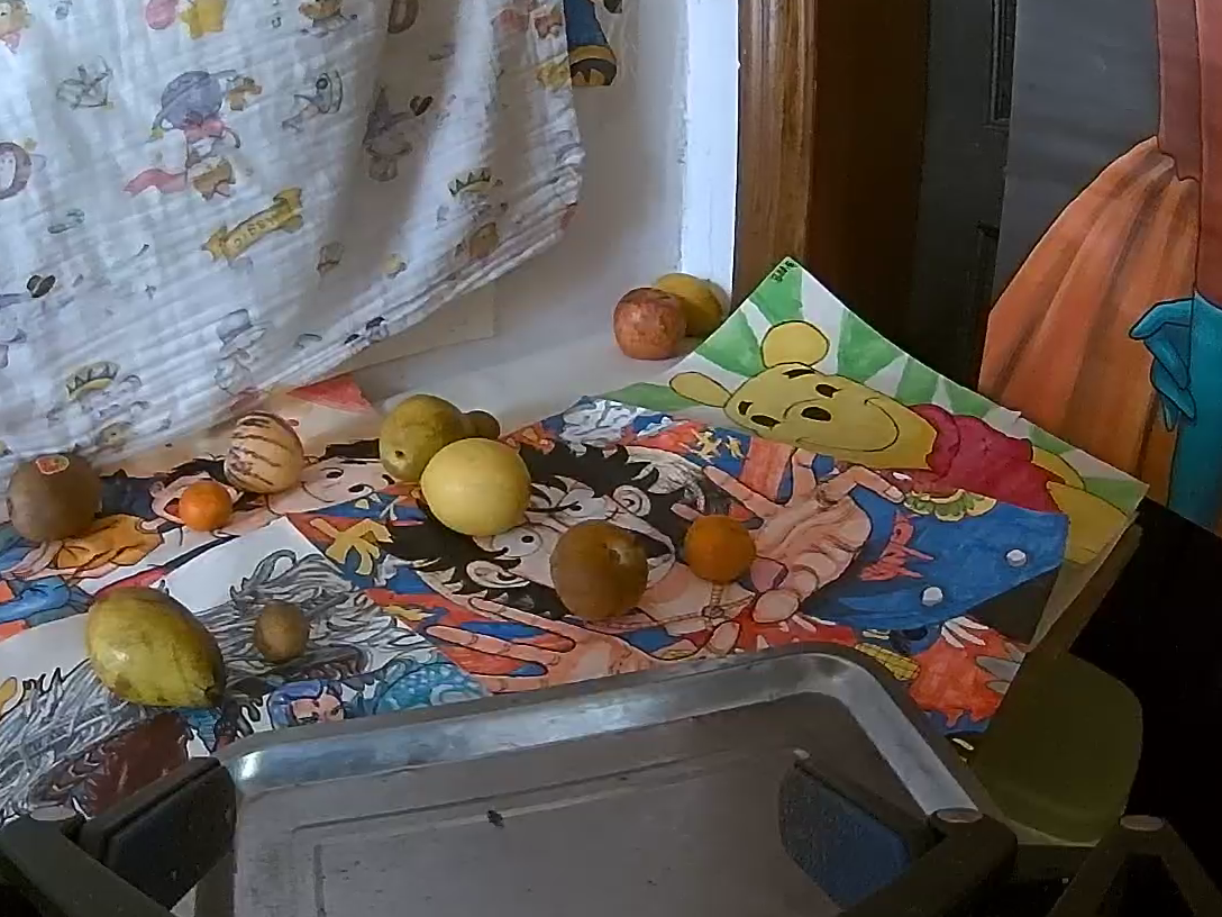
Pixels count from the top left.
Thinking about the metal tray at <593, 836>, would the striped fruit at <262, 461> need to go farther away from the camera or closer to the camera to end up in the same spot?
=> closer
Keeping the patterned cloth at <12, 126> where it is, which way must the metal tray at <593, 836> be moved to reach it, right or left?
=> left
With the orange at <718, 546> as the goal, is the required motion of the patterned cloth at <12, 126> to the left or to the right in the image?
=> right
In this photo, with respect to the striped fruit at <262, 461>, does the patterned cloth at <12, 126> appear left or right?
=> left
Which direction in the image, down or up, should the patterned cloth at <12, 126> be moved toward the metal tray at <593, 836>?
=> down
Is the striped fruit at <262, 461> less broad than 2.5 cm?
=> Nope.
